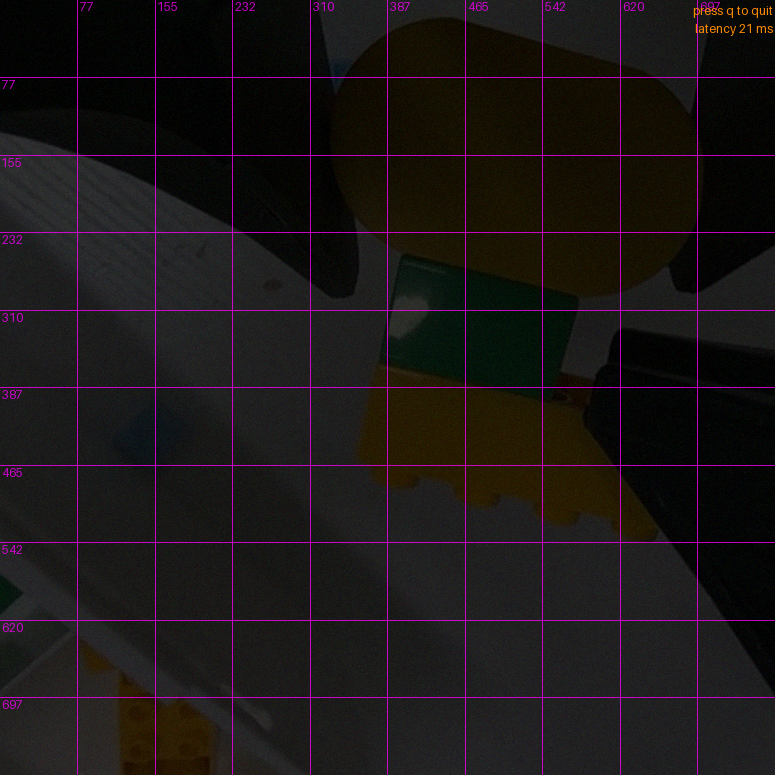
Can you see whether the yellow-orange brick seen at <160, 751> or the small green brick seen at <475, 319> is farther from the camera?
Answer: The yellow-orange brick
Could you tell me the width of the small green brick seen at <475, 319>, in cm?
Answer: 1.8 cm
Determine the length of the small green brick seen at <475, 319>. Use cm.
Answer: 3.1 cm
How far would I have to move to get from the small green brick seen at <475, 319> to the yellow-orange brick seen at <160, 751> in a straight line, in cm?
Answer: 22.3 cm
